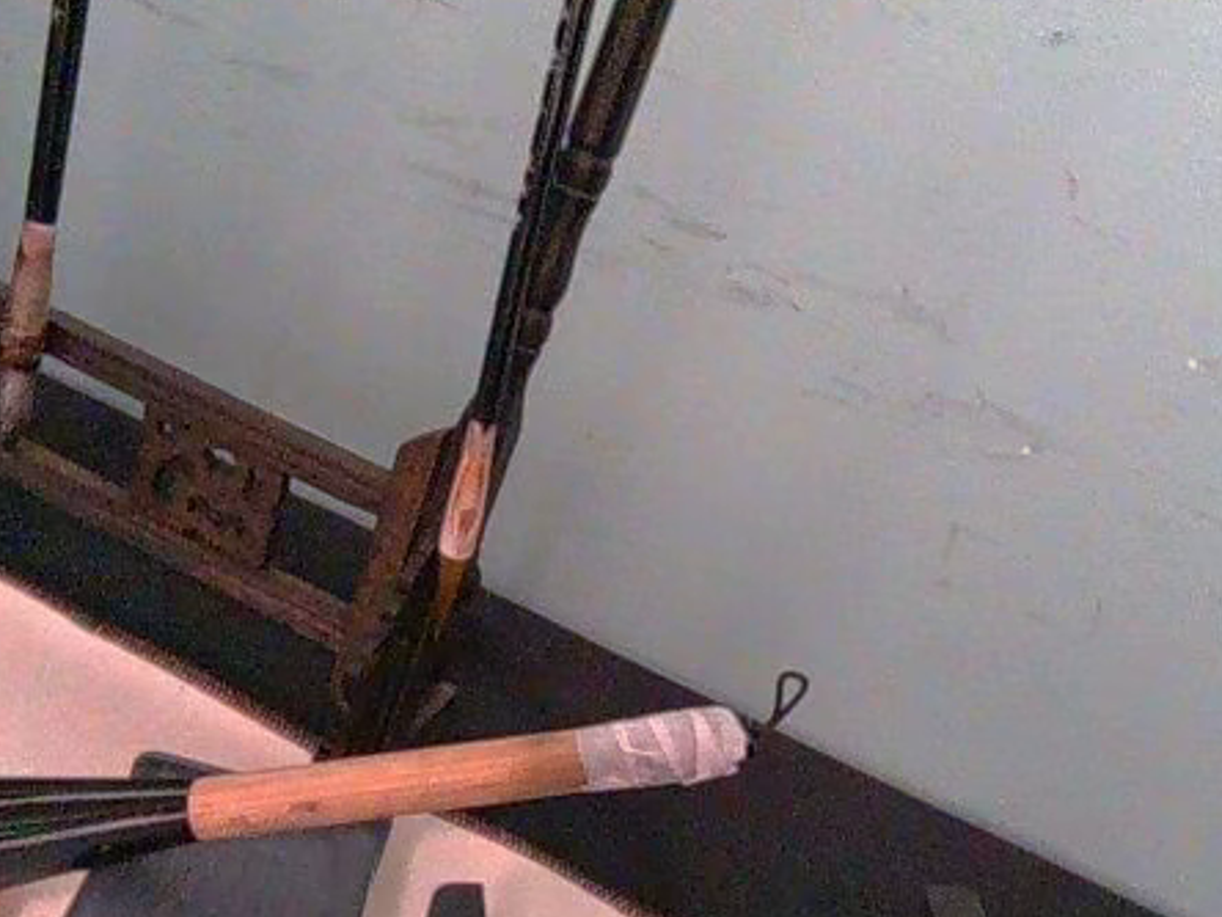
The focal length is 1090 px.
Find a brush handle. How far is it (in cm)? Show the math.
Pixel: (681, 747)
Edge pixels: (187, 816), (746, 738)
Size in the image = sqrt((746 - 187)**2 + (816 - 738)**2) = 564 px
Physical size ~ 11.6 cm
Depth = focal length * physical size / size in the image = 1090 * 11.6 / 564 = 22.4 cm
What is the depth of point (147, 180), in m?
0.48
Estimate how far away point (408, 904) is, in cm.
31.2
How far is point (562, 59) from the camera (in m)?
0.24
